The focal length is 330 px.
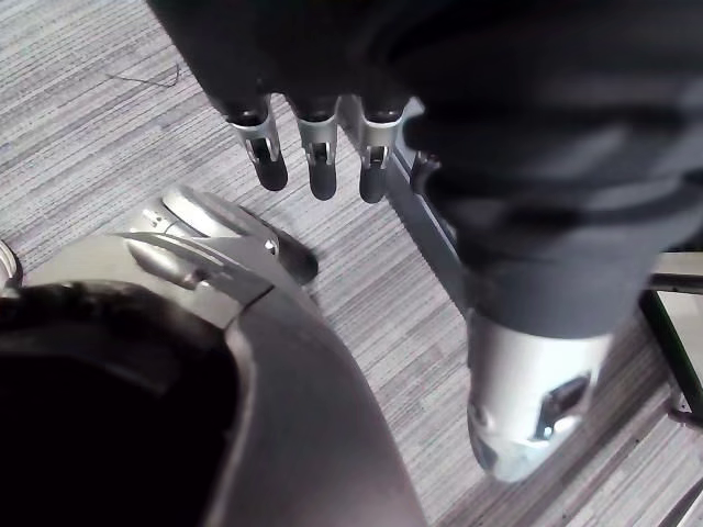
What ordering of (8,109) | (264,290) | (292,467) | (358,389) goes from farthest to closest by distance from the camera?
1. (8,109)
2. (264,290)
3. (358,389)
4. (292,467)

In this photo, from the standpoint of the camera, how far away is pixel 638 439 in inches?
29.16

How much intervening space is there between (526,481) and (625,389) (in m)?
0.295

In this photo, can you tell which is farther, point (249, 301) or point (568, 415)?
point (249, 301)

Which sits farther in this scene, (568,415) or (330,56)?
(568,415)

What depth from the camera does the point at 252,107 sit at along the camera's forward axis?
110 mm

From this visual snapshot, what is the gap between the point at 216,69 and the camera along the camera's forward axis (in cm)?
8.6

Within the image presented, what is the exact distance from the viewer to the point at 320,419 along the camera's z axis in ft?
0.341

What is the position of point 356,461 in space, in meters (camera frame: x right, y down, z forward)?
(-0.002, 0.058, 0.102)

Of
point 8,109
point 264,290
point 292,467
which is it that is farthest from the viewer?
point 8,109

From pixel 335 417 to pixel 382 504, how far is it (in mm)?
28

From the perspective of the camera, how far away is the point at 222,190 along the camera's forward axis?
1.754 feet

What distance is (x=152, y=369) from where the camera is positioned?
0.333 ft

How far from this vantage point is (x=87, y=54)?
0.480 metres

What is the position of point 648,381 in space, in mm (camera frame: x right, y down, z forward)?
(635, 241, 738)

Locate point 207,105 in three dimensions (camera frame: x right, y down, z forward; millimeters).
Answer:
(-241, -260, 521)

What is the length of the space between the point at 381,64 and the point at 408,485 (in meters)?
0.129

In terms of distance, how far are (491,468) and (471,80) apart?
0.374ft

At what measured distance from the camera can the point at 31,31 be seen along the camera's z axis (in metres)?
0.461

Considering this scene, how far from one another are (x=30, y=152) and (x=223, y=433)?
0.617 meters

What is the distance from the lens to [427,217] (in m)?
0.506

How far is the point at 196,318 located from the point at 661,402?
1.008m
